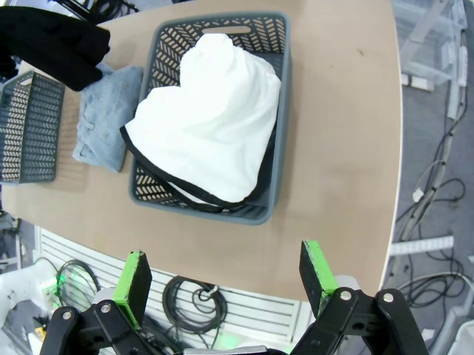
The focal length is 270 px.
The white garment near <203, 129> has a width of six inches.
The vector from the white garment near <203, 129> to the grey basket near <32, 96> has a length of twenty-one inches.
